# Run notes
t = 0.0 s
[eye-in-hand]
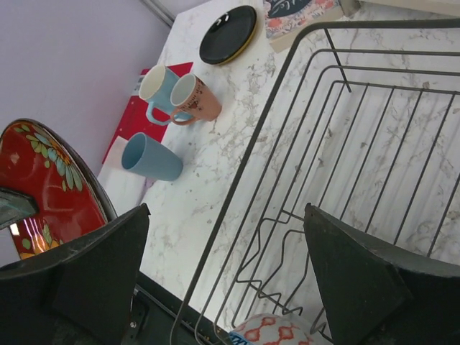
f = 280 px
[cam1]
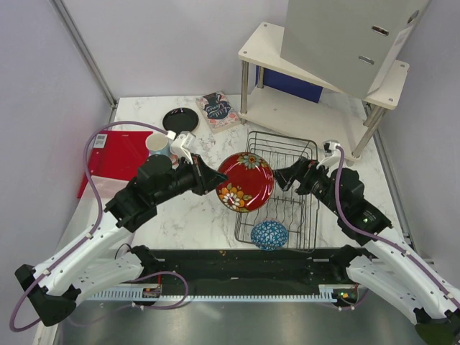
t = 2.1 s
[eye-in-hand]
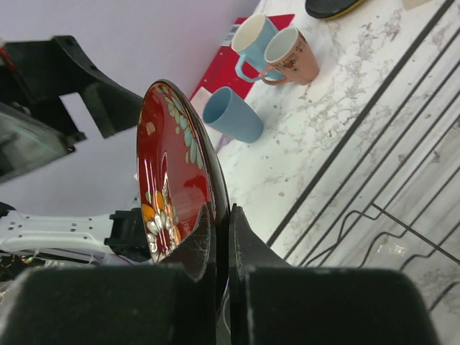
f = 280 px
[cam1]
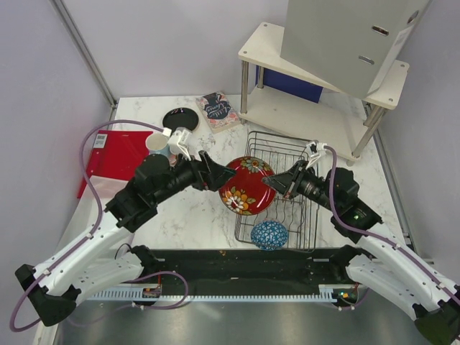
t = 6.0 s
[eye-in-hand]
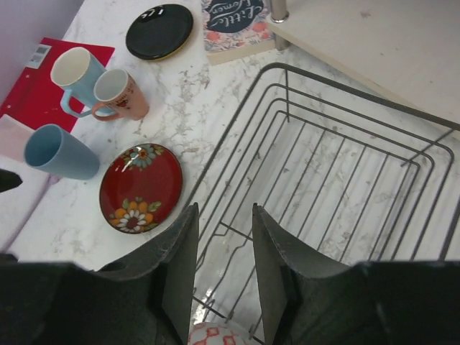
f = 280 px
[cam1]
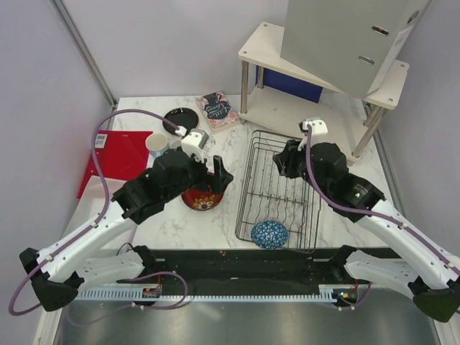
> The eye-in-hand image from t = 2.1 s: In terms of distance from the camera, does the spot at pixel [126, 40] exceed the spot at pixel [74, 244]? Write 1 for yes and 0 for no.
1
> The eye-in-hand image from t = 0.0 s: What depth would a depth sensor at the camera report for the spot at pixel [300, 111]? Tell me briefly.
Maybe 45.0 centimetres.
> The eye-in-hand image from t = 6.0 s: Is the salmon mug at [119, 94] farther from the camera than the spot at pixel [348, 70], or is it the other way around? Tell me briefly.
the salmon mug at [119, 94]
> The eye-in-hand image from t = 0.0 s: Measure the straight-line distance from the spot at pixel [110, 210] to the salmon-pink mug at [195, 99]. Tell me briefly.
Close to 40.3 centimetres.
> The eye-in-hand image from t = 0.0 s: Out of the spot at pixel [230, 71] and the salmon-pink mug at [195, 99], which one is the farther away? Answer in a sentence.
The spot at pixel [230, 71] lies farther out.
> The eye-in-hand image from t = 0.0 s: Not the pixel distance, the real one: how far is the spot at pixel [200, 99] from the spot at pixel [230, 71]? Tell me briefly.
Roughly 12.8 centimetres in a straight line.
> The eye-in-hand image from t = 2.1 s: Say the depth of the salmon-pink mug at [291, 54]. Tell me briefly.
Somewhere near 44.6 centimetres.
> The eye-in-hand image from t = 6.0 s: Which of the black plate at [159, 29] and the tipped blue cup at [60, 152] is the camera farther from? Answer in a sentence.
The black plate is more distant.
